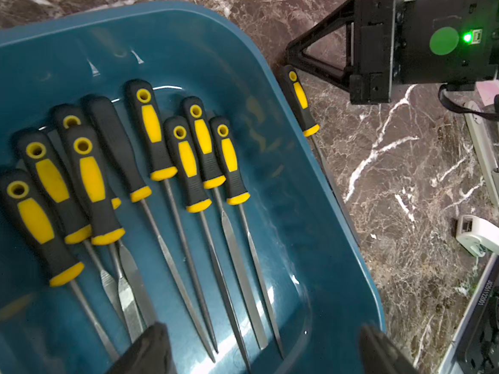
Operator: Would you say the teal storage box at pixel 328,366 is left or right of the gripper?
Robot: right
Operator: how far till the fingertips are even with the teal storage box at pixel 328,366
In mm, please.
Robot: 58
